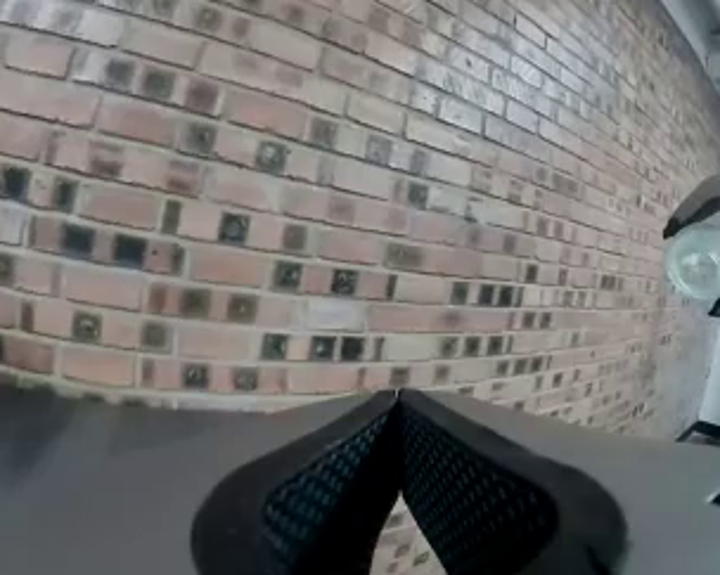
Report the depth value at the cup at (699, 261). Approximately 26.0 centimetres.
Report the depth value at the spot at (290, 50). Approximately 48.5 centimetres.
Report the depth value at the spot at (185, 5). Approximately 40.6 centimetres.
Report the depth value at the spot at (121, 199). Approximately 45.2 centimetres.
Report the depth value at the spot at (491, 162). Approximately 69.2 centimetres.
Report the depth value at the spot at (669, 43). Approximately 100.5 centimetres.
